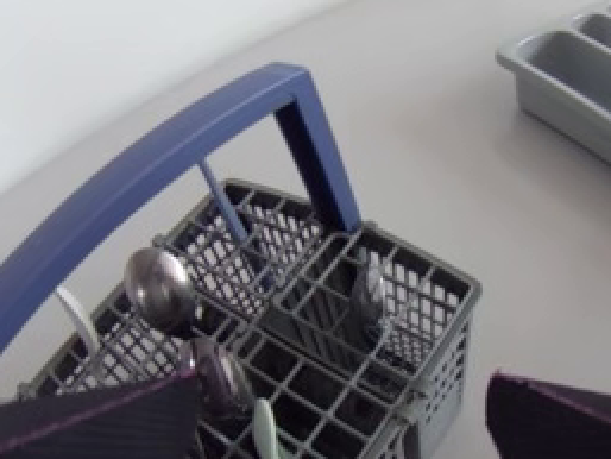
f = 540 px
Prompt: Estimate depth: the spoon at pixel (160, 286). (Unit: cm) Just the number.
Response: 20.1

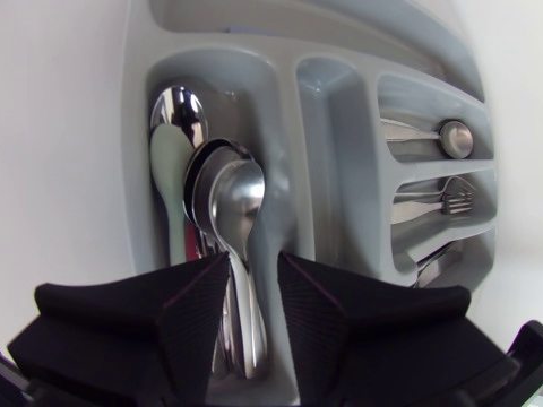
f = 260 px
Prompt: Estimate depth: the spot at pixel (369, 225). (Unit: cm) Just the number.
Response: 13.1

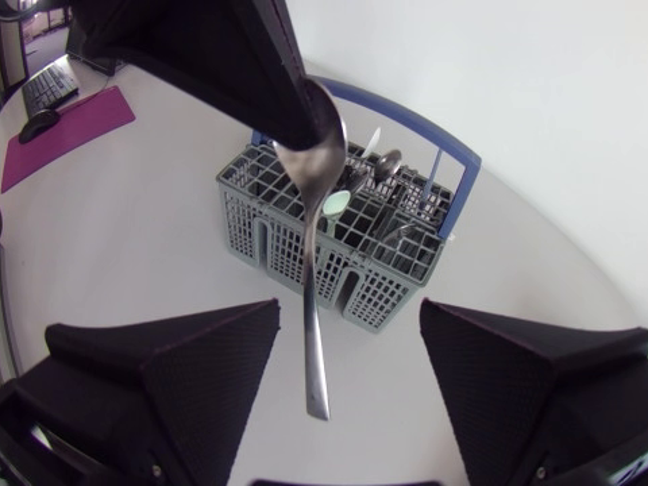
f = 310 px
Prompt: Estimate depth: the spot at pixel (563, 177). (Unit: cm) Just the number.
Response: 48.7

